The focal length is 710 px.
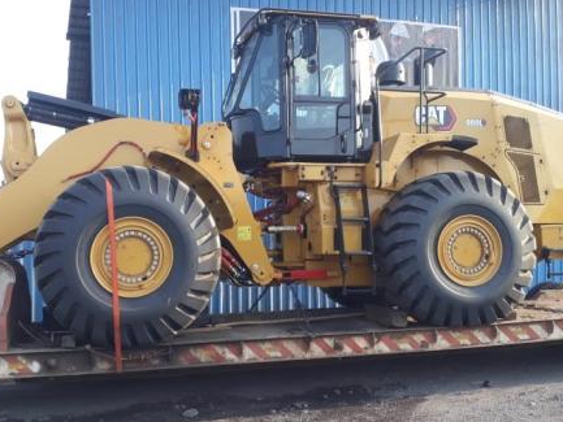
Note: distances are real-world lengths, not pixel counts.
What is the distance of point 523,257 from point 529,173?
1.38m

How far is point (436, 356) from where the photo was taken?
8.41 metres

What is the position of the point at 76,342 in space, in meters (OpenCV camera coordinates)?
(-1.72, 1.10, 5.91)

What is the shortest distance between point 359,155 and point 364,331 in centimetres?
179

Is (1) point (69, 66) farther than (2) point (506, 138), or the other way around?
(1) point (69, 66)

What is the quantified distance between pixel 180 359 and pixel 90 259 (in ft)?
3.78

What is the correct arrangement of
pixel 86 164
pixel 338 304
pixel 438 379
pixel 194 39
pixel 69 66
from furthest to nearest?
pixel 69 66 → pixel 194 39 → pixel 338 304 → pixel 438 379 → pixel 86 164

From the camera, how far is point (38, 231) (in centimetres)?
568

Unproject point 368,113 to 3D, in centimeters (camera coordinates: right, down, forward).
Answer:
(89, -100, 725)

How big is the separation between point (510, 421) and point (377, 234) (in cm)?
208

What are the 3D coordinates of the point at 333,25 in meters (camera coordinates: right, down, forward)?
(0.52, -1.86, 7.07)

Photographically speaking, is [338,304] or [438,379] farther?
[338,304]

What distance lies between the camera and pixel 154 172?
5995 mm

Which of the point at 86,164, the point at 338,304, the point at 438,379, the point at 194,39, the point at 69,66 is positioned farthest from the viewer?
the point at 69,66

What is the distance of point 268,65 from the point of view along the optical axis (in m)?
7.06

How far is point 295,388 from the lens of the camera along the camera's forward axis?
7220mm

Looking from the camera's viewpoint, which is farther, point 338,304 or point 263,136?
point 338,304

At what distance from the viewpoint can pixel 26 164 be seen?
6.48 m

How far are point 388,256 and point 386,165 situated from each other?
3.01ft

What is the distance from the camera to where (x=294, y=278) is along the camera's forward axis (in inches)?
275

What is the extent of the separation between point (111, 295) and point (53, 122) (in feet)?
7.97

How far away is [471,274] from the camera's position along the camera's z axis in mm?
6937

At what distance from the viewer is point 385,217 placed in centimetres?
694
